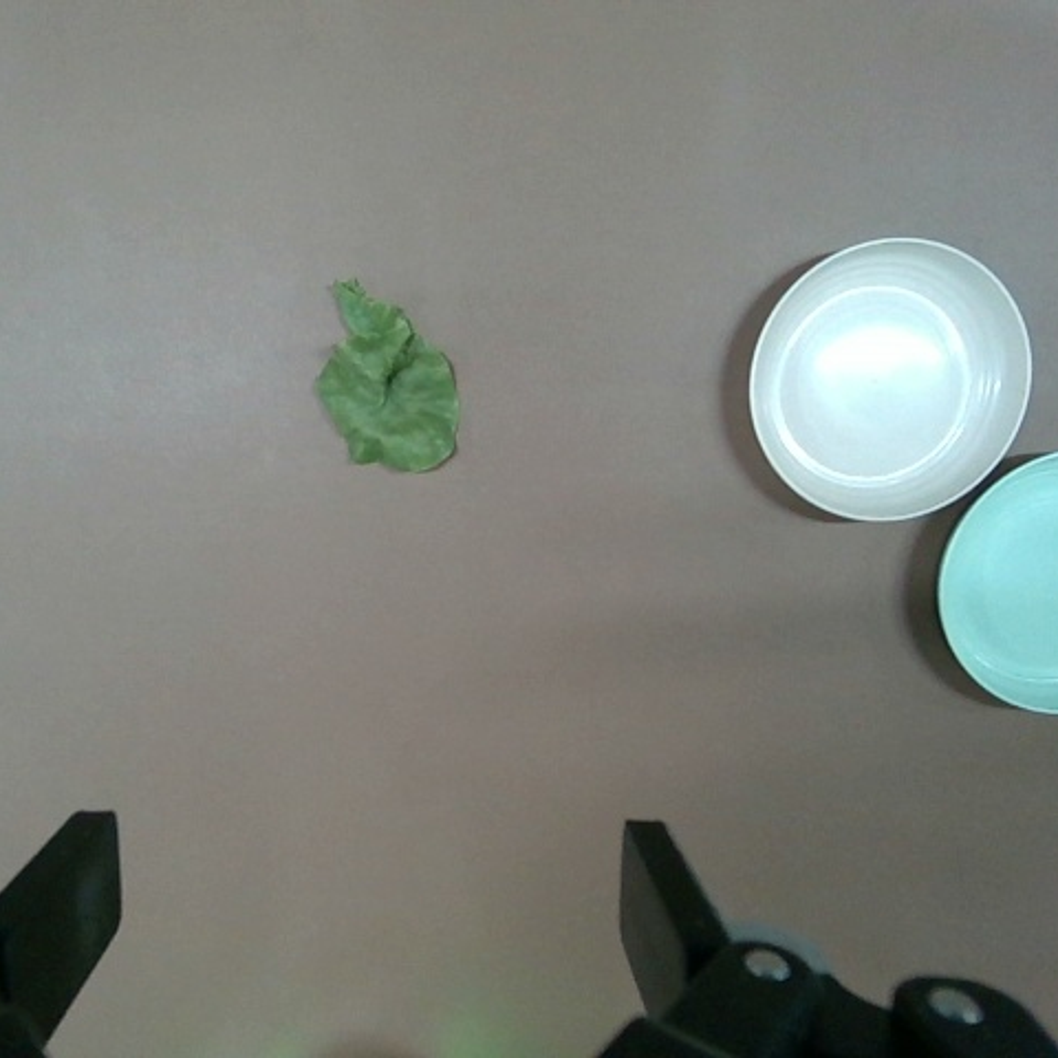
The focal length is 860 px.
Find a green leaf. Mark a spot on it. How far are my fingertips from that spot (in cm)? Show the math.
Where the fingertips would meet: pixel (372, 861), depth ≈ 16.4 cm
Green leaf: pixel (386, 386), depth ≈ 62.2 cm
Forward = object depth - fingertip depth = 62.2 - 16.4 = 45.8 cm
Right of the fingertips ≈ -1.8 cm
Down from the fingertips ≈ -17.3 cm
Straight-line distance = √(forward² + right² + down²) = √(45.8² + (-1.8)² + (-17.3)²) = 49.0 cm
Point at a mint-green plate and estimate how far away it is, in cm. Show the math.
Position in the image: (1032, 560)
Opposite edges: (1031, 461), (1031, 708)
Span in the image = 708 - 461 = 247 px
Physical span ≈ 18.7 cm
Depth = focal length × physical span / span in the image = 860 × 18.7 / 247 = 65.1 cm
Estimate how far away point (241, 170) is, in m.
0.612
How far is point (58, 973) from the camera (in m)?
0.128
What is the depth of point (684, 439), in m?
0.633
